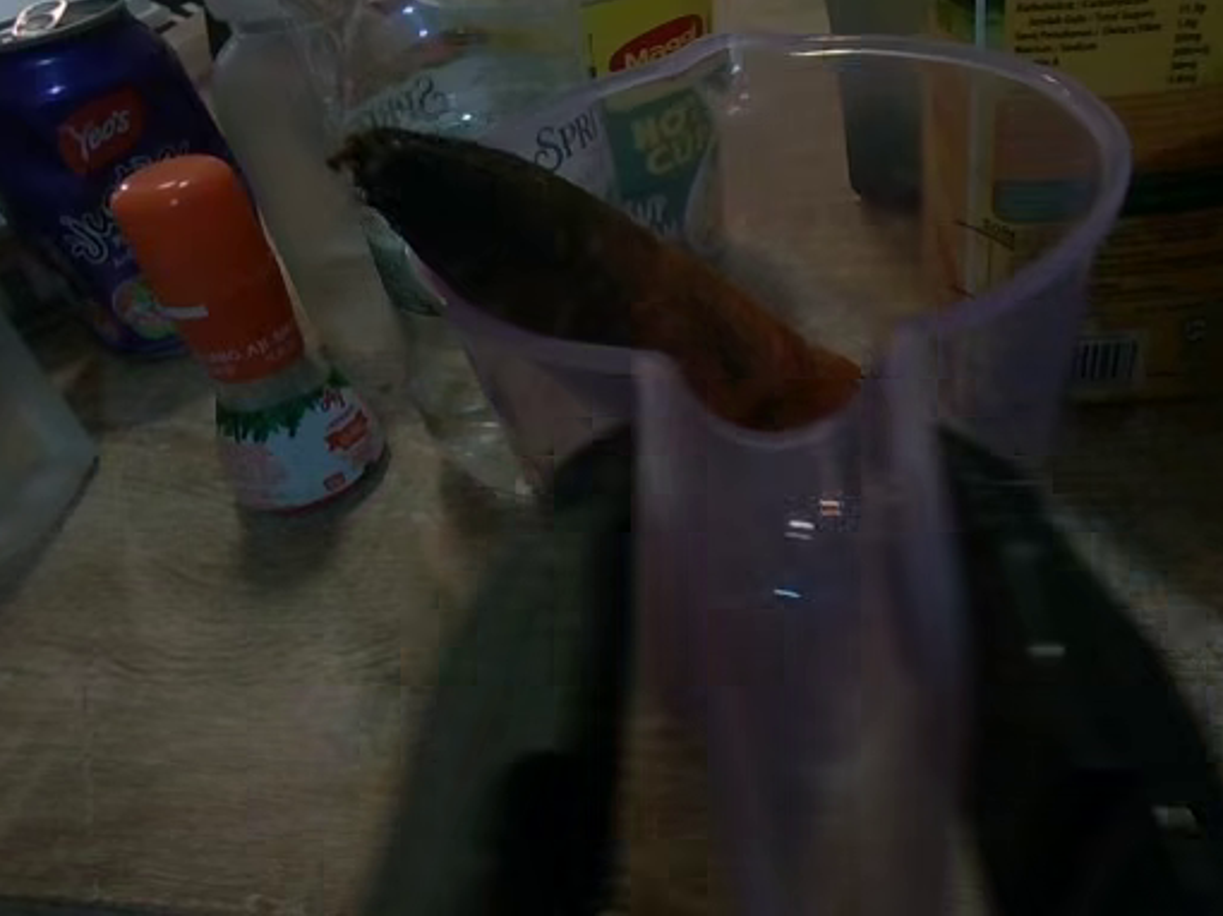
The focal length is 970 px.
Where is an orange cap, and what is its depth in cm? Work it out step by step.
Pixel: (183, 209)
Edge pixels: (158, 161), (265, 375)
Apparent span = √((265 - 158)² + (375 - 161)²) = 239 px
True span ≈ 5.7 cm
Depth = focal length × true span / apparent span = 970 × 5.7 / 239 = 23.1 cm
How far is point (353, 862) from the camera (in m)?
0.179
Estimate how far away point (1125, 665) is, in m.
0.074
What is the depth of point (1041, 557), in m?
0.082
